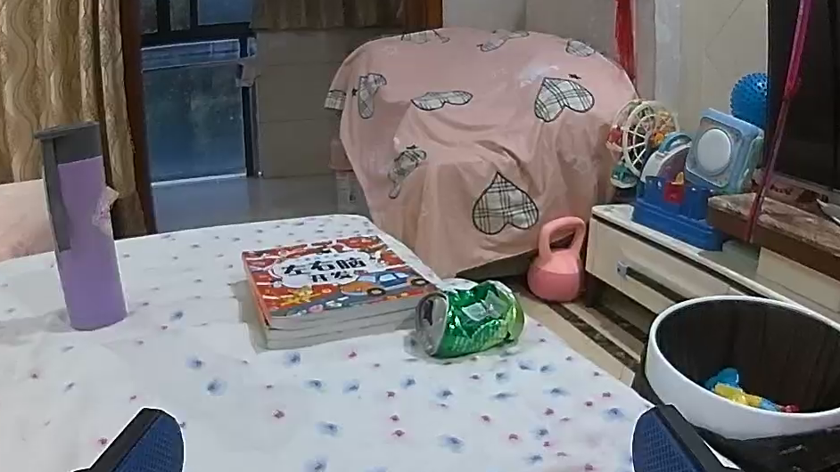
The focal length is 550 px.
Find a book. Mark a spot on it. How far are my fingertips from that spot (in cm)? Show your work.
Where the fingertips would meet: at (400, 396), depth ≈ 13.1 cm
Book: at (332, 289), depth ≈ 51.2 cm
Forward = object depth - fingertip depth = 51.2 - 13.1 = 38.1 cm
Right of the fingertips ≈ -6.5 cm
Down from the fingertips ≈ -0.1 cm
Distance = √(forward² + right² + down²) = √(38.1² + (-6.5)² + (-0.1)²) = 38.7 cm
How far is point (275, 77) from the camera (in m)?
3.64
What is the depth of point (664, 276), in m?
1.30
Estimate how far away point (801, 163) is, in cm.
106.6
